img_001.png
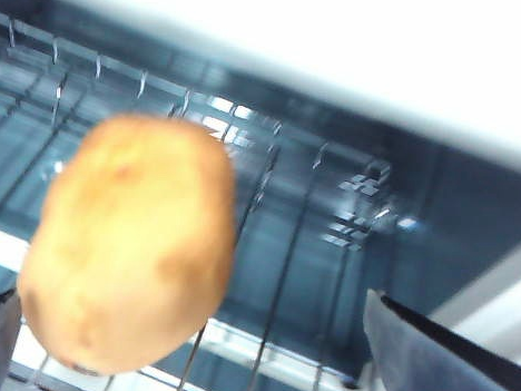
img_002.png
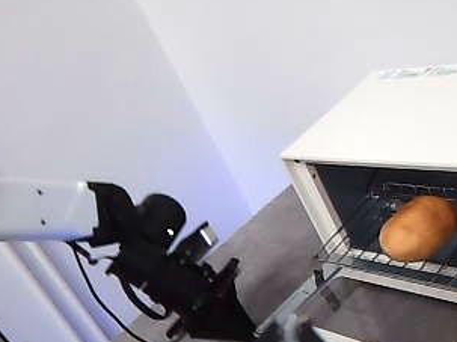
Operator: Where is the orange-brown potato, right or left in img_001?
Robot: left
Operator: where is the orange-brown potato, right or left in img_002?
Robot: right
